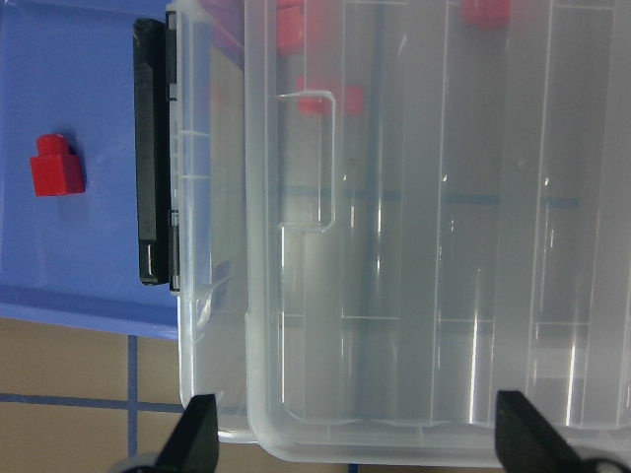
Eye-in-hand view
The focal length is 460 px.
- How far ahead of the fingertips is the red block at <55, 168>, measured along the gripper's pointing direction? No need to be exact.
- About 27 centimeters, forward only.
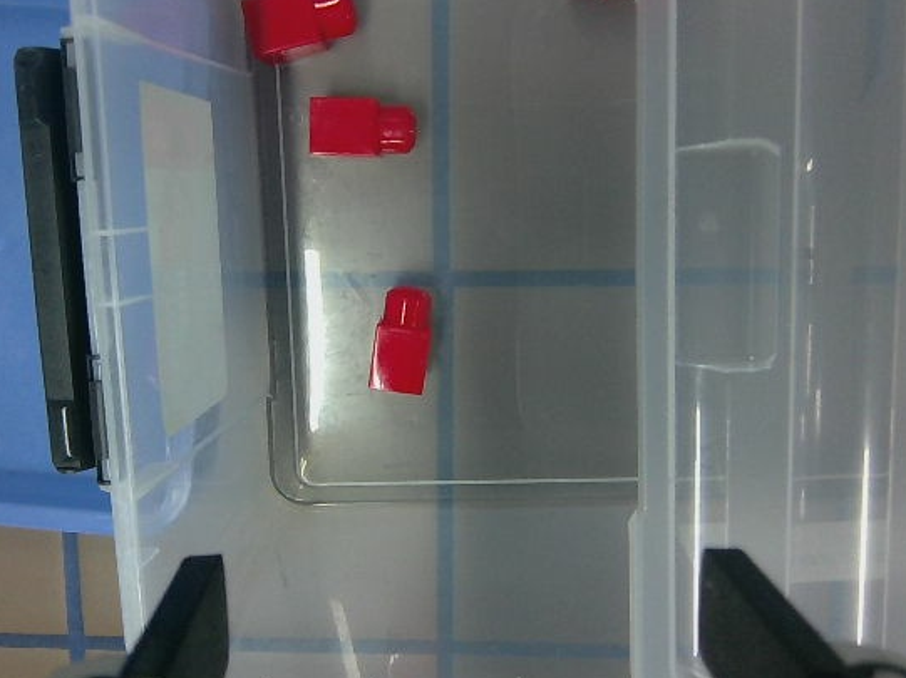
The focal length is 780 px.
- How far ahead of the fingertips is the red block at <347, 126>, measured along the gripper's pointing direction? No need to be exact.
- About 27 centimeters, forward only.
